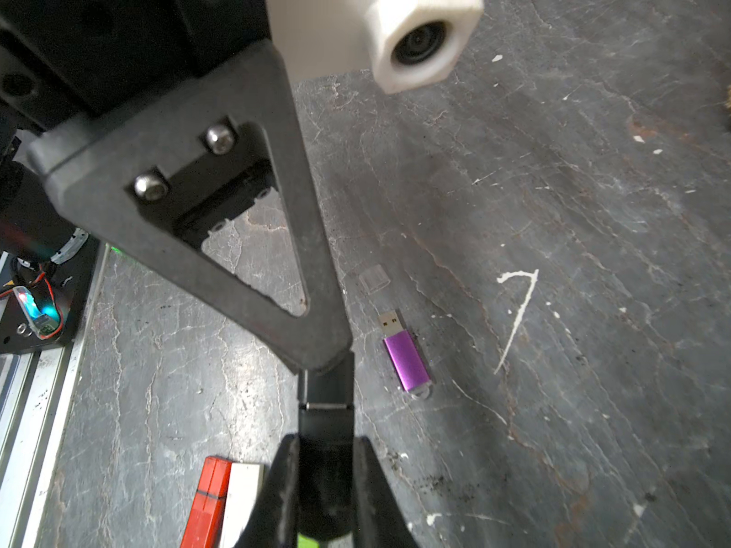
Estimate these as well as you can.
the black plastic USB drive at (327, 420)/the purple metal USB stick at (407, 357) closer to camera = the black plastic USB drive
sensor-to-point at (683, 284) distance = 0.204 m
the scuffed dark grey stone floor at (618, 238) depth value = 0.218 m
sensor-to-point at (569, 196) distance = 0.234 m
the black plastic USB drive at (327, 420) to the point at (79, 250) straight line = 0.296 m
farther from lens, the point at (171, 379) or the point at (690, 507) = the point at (171, 379)
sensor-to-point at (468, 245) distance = 0.225 m
